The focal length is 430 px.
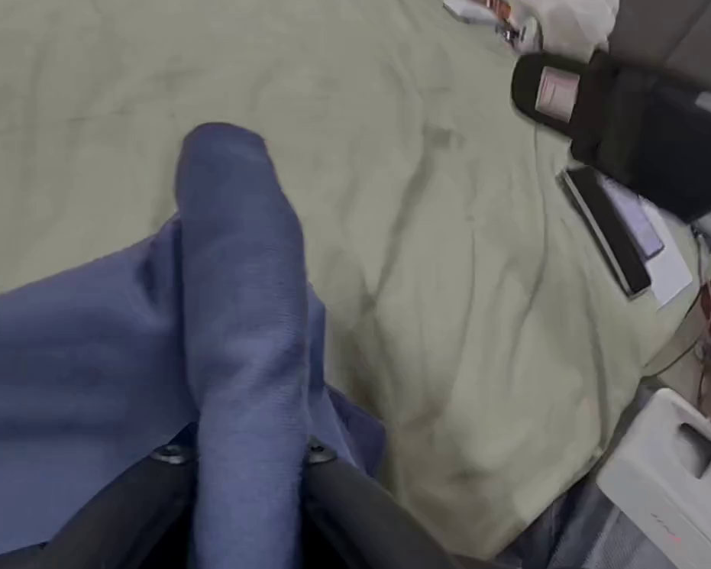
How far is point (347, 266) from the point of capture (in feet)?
0.921

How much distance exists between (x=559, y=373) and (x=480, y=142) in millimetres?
237

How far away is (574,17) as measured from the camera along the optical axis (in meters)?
0.545

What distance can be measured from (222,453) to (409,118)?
37.0 cm

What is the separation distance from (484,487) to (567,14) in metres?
0.659

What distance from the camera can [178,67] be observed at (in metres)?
0.303

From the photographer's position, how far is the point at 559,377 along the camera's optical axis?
32.4 centimetres

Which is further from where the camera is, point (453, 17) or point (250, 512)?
point (453, 17)

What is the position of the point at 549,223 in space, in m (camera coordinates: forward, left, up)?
(0.414, -0.198, 0.056)

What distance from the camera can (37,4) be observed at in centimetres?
27.5

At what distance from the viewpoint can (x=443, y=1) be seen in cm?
61.1

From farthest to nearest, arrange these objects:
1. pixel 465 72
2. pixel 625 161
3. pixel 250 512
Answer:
1. pixel 465 72
2. pixel 625 161
3. pixel 250 512

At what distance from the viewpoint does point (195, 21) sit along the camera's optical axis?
1.130 ft

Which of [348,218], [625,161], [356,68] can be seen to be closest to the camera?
[625,161]

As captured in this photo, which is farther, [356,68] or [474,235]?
[356,68]

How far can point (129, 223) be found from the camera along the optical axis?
227 mm

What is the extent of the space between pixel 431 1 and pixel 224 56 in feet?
1.425

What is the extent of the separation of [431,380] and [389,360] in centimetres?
3.2

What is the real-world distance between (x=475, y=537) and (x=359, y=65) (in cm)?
41.7

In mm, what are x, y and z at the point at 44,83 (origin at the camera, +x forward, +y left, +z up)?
(241, 228, 151)

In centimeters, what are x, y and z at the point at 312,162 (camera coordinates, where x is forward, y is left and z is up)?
(31.2, 3.0, 9.0)

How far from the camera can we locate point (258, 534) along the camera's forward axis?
8.0 cm

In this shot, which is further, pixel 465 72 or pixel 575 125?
pixel 465 72
